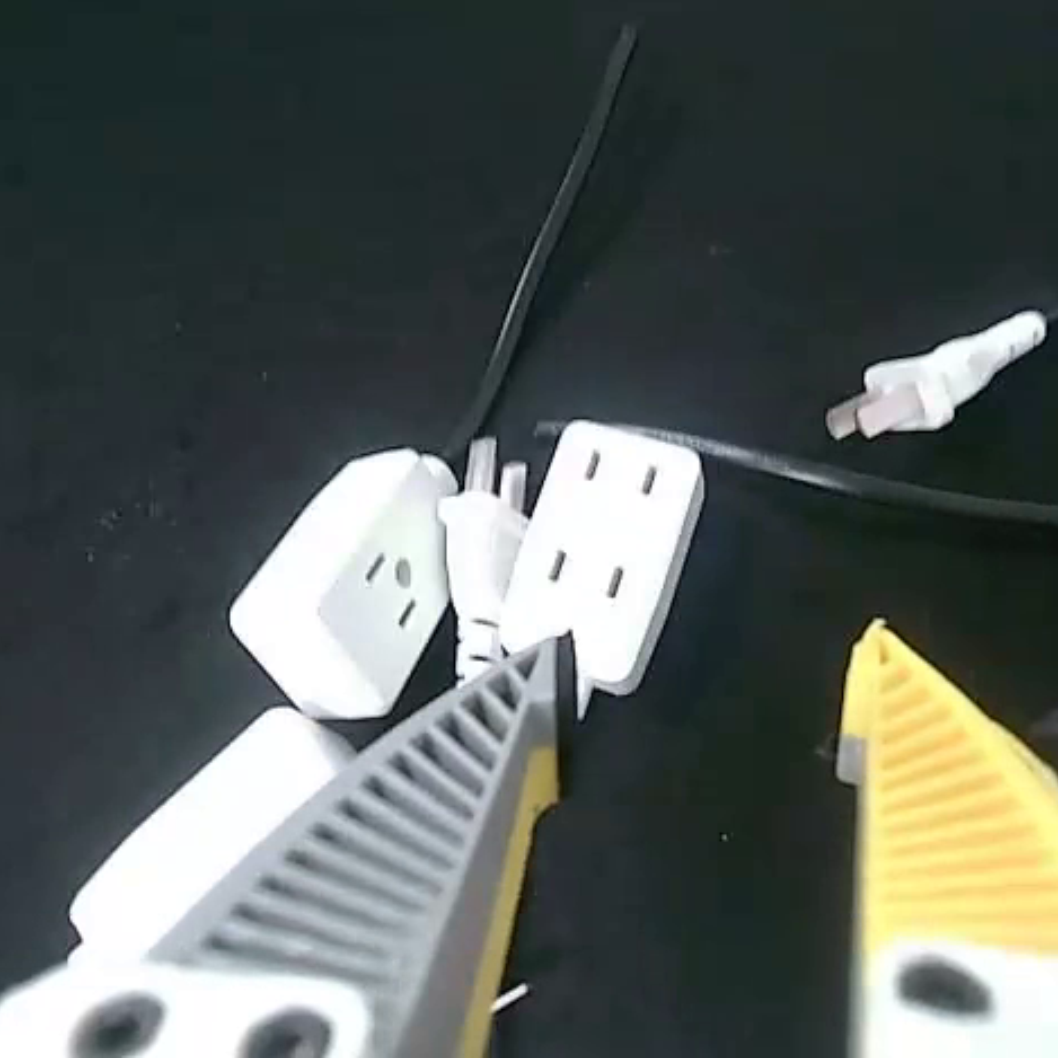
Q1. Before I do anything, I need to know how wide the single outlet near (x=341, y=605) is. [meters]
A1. Looks like 0.033 meters.

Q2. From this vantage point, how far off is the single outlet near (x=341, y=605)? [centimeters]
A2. About 18.3 centimeters from the camera.

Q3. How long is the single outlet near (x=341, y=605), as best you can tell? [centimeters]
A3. 5.6 centimeters, roughly.

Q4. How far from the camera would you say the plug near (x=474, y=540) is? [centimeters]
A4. Looks like 20.4 centimeters.

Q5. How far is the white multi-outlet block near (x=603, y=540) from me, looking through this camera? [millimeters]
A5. 200 millimeters from the camera.

